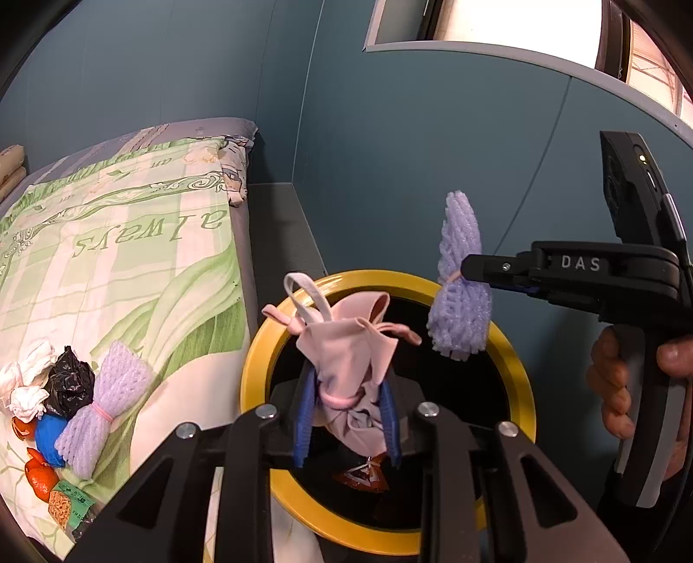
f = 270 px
The green patterned bedspread at (130,260) is at a depth of 32 cm.
The blue-grey wall at (390,152) is at a depth of 56 cm.
The point at (532,430) is at a depth of 18 cm.
